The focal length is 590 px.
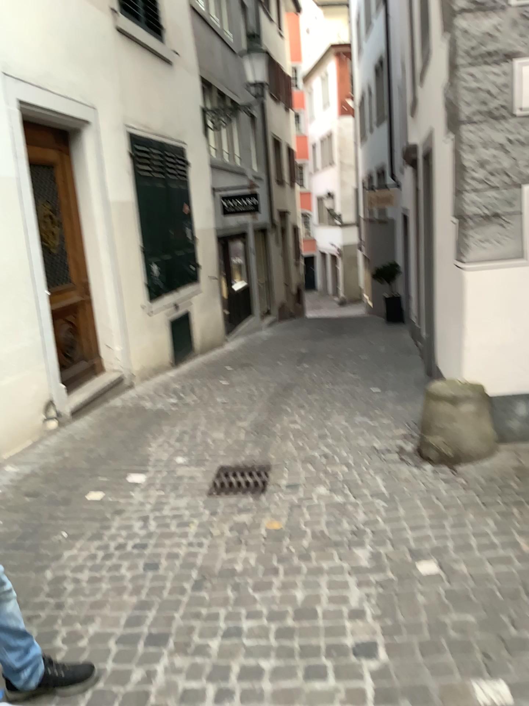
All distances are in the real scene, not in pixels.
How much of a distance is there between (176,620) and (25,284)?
325 centimetres

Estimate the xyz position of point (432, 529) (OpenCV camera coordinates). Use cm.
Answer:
(83, 89, 291)

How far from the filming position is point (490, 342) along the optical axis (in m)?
3.69

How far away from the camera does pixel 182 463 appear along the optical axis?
4.23m

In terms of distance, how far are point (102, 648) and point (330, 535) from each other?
1.22m

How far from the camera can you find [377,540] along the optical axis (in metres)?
2.86

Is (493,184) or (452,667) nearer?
(452,667)

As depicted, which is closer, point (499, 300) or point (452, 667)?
point (452, 667)

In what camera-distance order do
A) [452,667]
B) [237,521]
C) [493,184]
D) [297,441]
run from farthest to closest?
[297,441] > [493,184] > [237,521] > [452,667]

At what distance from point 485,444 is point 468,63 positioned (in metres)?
2.27

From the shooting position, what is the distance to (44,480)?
13.2 feet

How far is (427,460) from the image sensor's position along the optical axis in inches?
148

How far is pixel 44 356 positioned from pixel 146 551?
250 cm

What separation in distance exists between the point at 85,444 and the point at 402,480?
8.38 ft

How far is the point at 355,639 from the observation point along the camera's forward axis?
2.18 metres

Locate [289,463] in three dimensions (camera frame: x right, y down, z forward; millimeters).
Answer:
(165, 779, 4062)

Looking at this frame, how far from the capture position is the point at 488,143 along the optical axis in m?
3.46

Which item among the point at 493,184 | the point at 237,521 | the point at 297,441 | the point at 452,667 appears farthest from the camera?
the point at 297,441

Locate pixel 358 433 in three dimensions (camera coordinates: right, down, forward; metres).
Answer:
(0.71, 0.63, 4.50)

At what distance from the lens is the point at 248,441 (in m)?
4.59

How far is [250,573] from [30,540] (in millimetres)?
1311

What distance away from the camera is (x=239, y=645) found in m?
2.21
